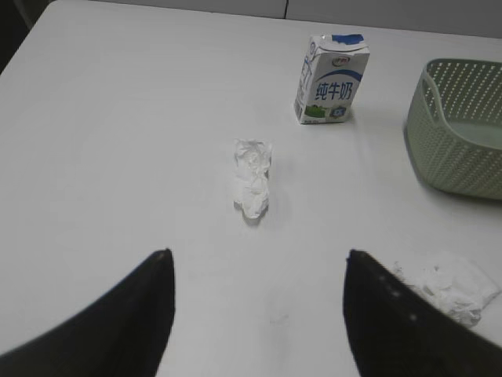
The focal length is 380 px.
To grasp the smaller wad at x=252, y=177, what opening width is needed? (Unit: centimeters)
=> 3.7 centimeters
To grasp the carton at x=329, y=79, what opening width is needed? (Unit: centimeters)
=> 7.2 centimeters
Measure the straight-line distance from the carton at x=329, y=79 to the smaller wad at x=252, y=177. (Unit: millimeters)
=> 153 millimeters
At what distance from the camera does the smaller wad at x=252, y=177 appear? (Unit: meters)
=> 0.410 meters
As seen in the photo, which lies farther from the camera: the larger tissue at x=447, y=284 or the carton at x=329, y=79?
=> The carton
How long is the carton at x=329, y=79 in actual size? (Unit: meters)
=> 0.109 meters
